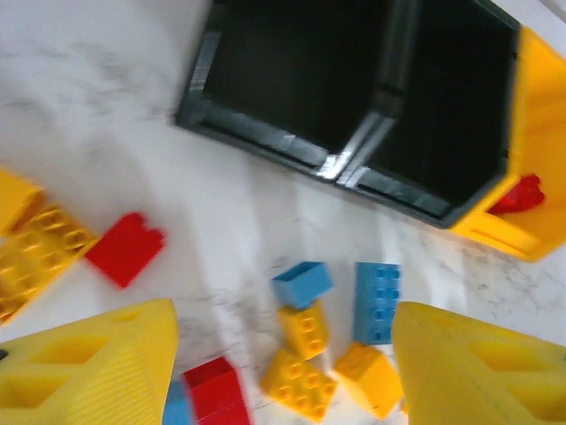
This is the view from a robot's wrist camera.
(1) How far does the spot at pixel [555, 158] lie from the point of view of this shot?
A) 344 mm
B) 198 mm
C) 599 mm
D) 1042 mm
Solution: A)
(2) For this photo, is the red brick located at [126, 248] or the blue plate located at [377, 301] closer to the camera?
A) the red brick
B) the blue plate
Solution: A)
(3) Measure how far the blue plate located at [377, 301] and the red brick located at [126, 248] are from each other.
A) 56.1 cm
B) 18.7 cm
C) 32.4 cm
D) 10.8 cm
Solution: B)
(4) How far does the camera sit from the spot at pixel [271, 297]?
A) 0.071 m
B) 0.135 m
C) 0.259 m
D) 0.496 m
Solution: C)
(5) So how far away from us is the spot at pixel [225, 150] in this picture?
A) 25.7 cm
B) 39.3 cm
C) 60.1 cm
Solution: A)
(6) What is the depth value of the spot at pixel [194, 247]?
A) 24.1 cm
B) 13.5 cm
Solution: A)
